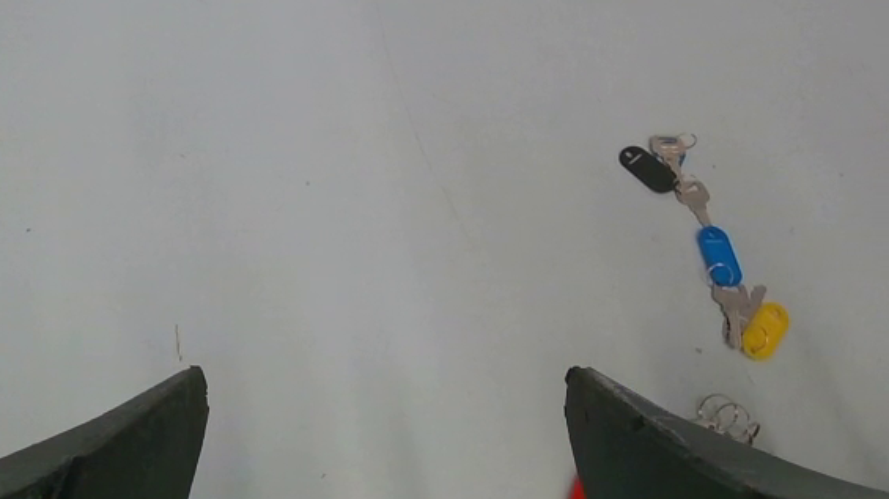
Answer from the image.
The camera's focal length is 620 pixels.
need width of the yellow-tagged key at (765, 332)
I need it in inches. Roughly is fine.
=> approx. 1 in
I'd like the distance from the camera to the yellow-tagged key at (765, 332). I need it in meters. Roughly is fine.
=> approx. 0.40 m
